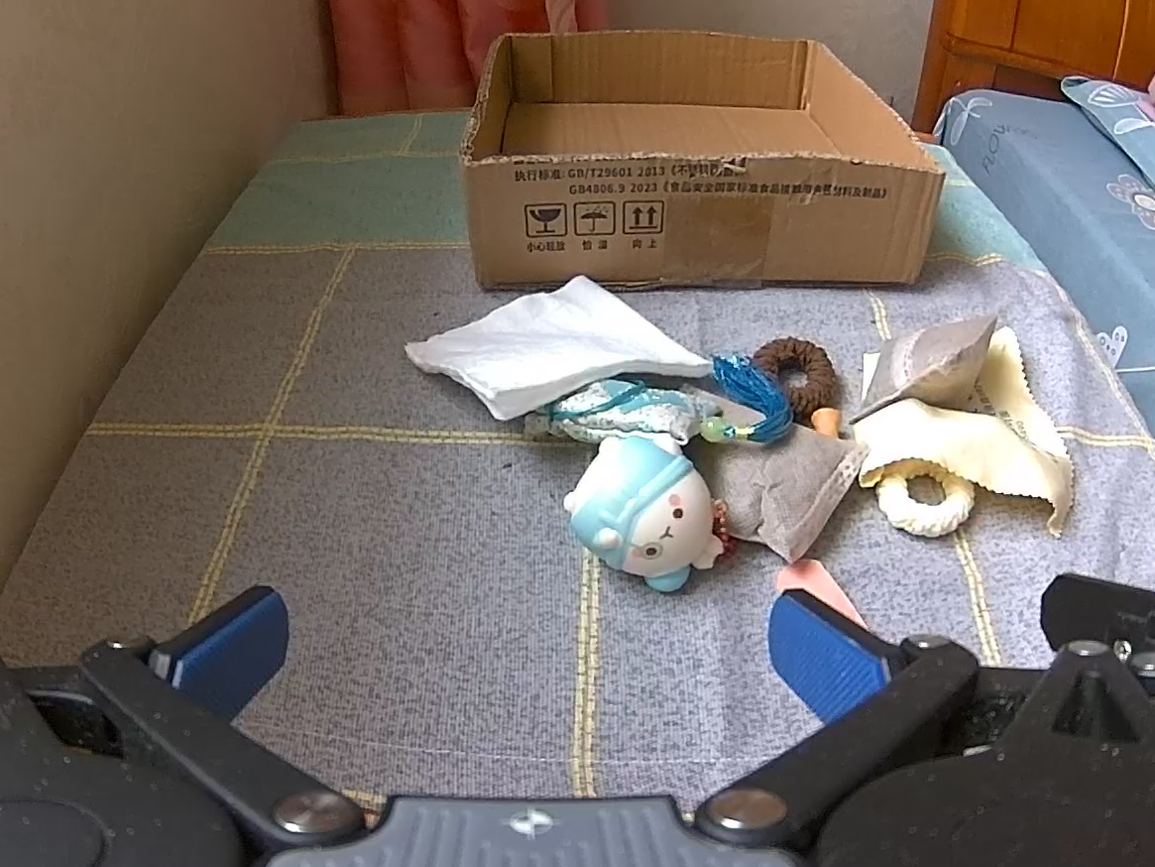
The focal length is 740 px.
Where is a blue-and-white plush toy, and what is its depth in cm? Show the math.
Location: (639, 507)
Endpoints: (598, 452), (689, 573)
Apparent size = √((689 − 598)² + (573 − 452)²) = 151 px
Actual size ≈ 5.3 cm
Distance from the camera = focal length × actual size / apparent size = 740 × 5.3 / 151 = 26.0 cm
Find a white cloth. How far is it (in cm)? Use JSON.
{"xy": [535, 350], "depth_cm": 31.4}
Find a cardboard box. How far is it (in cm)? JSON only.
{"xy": [624, 158], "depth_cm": 33.1}
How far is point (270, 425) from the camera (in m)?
0.33
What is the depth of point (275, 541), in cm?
28.1
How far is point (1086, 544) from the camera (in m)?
0.25
